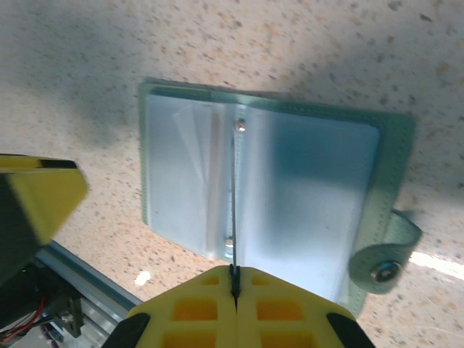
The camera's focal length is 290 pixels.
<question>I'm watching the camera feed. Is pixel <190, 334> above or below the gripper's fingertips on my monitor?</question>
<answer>below</answer>
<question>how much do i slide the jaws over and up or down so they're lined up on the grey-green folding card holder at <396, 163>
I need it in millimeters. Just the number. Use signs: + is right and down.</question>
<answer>(66, -25)</answer>
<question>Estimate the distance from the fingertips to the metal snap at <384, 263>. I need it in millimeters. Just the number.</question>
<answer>72</answer>
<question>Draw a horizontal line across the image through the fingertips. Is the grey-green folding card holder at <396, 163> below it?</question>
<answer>no</answer>
